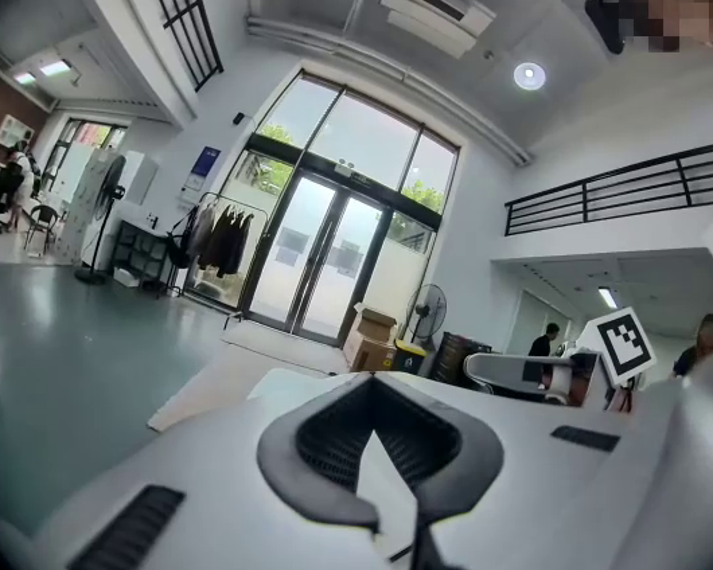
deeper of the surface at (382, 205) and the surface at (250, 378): surface at (382, 205)
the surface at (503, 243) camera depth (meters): 3.18
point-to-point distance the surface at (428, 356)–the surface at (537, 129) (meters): 5.15
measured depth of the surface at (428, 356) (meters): 2.99
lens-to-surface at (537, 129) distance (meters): 2.66
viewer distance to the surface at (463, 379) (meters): 2.47
